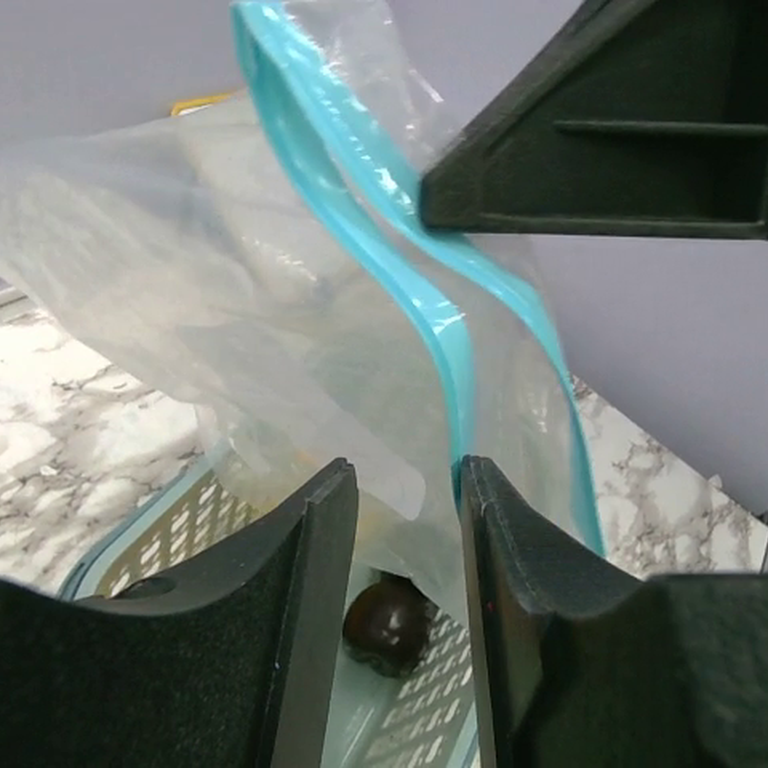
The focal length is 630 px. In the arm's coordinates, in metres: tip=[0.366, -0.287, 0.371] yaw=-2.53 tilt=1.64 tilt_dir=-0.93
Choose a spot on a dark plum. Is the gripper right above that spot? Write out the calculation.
Dark plum: pixel (389, 621)
Going straight down, the gripper lands: below the image
Offset right in the image ~ 0.089 m
Offset up in the image ~ 0.097 m
Image right, in the arm's axes = (cos(yaw), sin(yaw)) = (cos(-2.53), sin(-2.53)) = (-0.819, -0.574)
Image up, in the arm's axes = (-sin(yaw), cos(yaw)) = (0.574, -0.819)
Move = offset right * image right + offset up * image up = 0.089 * (-0.819, -0.574) + 0.097 * (0.574, -0.819) = (-0.017, -0.131) m
New position = tip + move = (0.366, -0.287) + (-0.017, -0.131) = (0.349, -0.418) m
Length of the move = sqrt((-0.017)**2 + (-0.131)**2) = 0.132 m
Lined up (within 0.02 m)? 0.132 >= 0.02, so no
